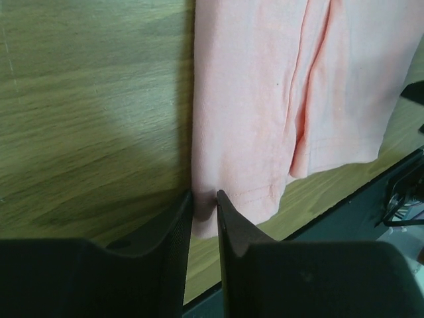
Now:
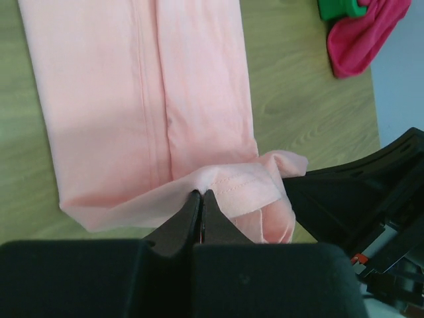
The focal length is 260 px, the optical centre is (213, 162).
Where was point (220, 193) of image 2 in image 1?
moved
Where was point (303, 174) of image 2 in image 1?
moved
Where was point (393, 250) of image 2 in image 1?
moved
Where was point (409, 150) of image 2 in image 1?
moved
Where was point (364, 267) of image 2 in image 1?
moved
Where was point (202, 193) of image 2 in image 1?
on the gripper
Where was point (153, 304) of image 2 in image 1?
on the gripper
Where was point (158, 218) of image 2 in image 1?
moved
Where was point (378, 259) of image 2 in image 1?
moved
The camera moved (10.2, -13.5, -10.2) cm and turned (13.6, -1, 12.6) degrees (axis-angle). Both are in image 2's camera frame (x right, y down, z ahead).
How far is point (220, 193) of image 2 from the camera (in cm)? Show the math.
Same point in image 1: it moved, so can't triangulate
Estimated depth ≈ 15.5 cm
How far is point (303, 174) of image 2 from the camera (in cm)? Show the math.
Same point in image 1: it moved, so can't triangulate
Estimated depth ≈ 21.2 cm
